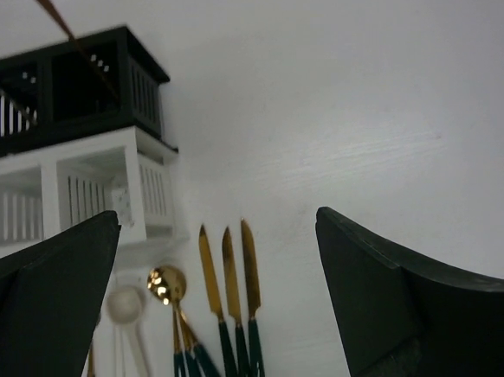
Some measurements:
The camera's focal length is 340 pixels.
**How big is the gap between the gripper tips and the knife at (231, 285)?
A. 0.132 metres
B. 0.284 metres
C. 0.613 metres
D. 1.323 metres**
B

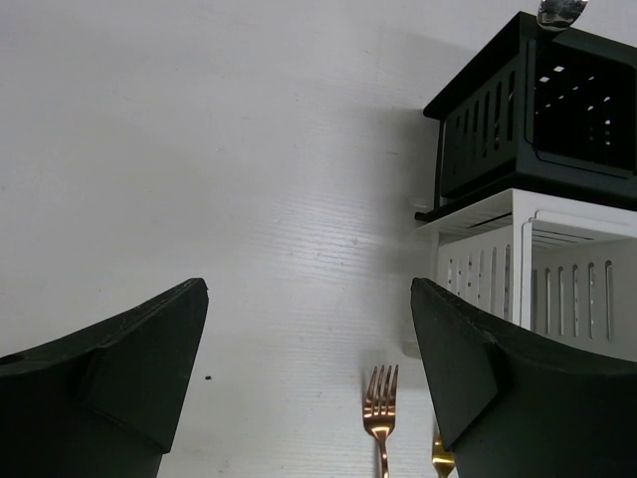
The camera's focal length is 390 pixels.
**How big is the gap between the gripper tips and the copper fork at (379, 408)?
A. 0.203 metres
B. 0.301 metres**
A

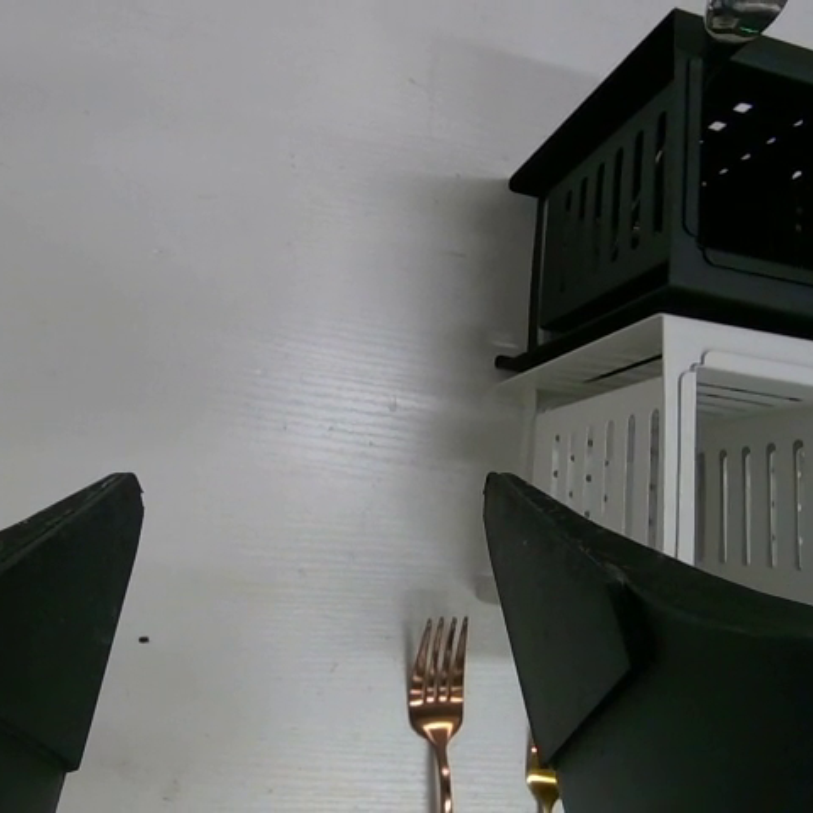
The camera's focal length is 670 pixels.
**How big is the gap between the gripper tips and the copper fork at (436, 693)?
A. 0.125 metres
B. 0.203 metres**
B

